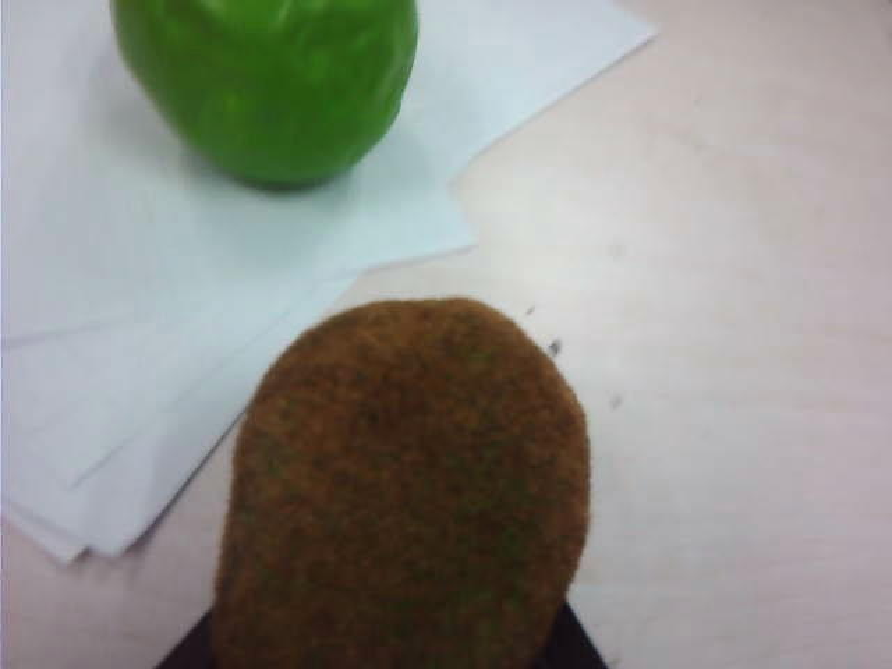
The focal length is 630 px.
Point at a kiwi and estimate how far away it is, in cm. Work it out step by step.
Pixel: (407, 523)
Edges: (233, 484), (587, 484)
Span in pixels = 587 − 233 = 354 px
Physical span ≈ 4.7 cm
Depth = focal length × physical span ÷ span in pixels = 630 × 4.7 ÷ 354 = 8.4 cm
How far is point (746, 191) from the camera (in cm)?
26.6
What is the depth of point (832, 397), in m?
0.215
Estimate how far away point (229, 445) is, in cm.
16.0
